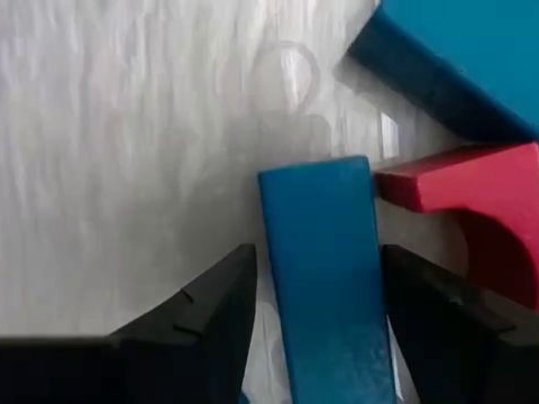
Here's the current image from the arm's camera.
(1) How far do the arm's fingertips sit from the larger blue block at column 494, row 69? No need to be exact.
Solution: Looks like 7 cm.
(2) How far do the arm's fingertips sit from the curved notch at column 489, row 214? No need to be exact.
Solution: Looks like 5 cm.
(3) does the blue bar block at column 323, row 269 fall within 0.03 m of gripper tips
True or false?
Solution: true
